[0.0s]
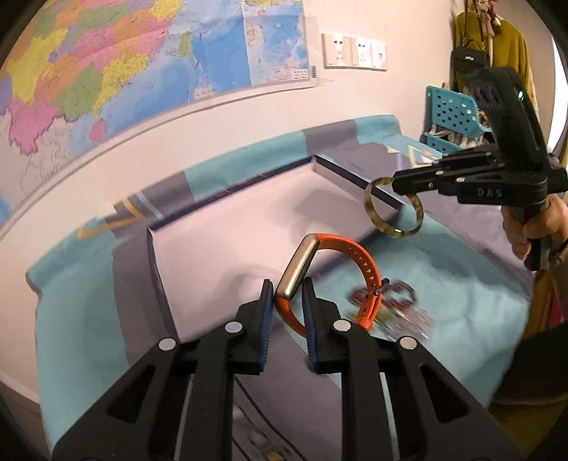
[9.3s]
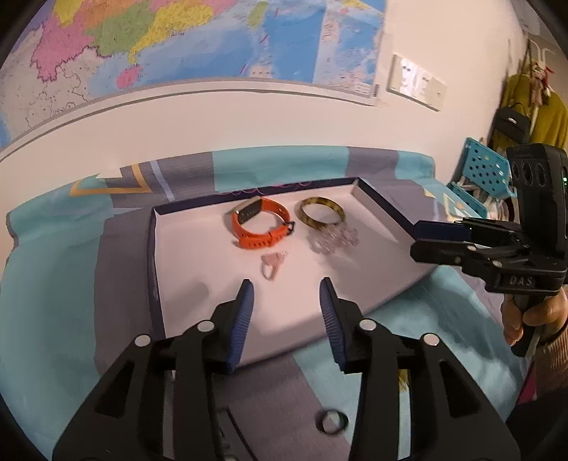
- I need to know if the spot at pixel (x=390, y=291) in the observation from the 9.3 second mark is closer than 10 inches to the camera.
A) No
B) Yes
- B
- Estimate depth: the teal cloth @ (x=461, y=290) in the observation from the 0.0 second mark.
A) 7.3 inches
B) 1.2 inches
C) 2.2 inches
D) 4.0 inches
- A
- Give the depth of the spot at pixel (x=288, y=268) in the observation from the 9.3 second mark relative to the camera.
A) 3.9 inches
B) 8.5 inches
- B
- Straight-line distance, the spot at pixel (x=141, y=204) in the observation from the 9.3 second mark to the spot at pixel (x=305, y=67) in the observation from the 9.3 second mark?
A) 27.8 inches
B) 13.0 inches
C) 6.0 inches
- B
